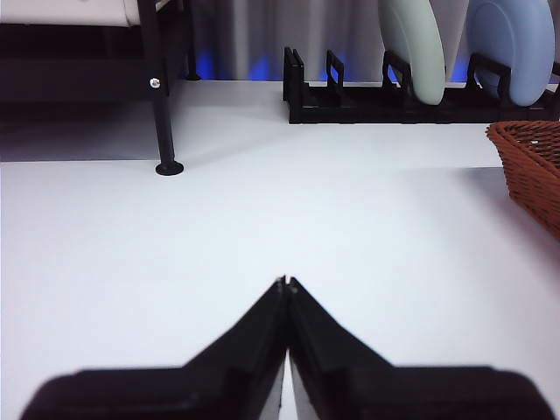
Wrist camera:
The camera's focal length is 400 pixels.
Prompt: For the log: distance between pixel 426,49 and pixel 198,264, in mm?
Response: 389 millimetres.

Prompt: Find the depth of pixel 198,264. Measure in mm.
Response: 297 millimetres.

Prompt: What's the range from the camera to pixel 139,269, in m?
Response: 0.290 metres.

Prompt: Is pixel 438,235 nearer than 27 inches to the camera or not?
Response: Yep.

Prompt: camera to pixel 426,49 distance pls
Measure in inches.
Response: 19.3 inches.

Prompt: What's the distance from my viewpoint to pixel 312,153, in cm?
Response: 47.2 centimetres.

